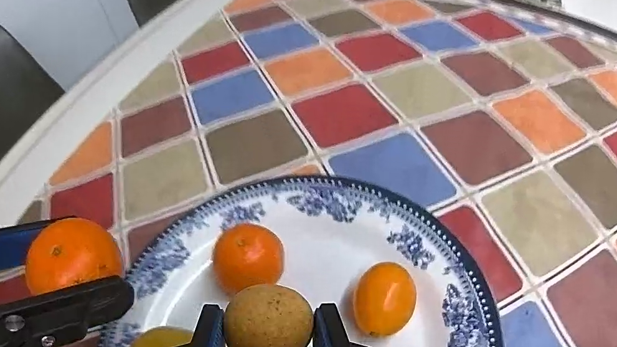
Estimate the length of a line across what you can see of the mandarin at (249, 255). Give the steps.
Physical size ≈ 3.9 cm
Edges: (213, 265), (283, 247)
Apparent size = sqrt((283 - 213)^2 + (265 - 247)^2) = 72 px
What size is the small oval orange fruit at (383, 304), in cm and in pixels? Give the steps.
Physical size ≈ 3.7 cm
Edges: (383, 261), (383, 337)
Apparent size = 337 - 261 = 76 px
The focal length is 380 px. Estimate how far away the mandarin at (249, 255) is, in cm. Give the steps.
Depth = focal length * physical size / apparent size = 380 * 3.9 / 72 = 20.6 cm
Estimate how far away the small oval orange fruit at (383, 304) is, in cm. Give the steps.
Depth = focal length * physical size / apparent size = 380 * 3.7 / 76 = 18.5 cm
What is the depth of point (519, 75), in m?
0.292
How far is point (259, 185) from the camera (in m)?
0.249
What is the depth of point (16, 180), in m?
0.343
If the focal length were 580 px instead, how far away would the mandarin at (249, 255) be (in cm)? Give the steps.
Depth = focal length * physical size / apparent size = 580 * 3.9 / 72 = 31.4 cm
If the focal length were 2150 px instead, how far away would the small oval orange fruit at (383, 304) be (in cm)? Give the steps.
Depth = focal length * physical size / apparent size = 2150 * 3.7 / 76 = 104.7 cm
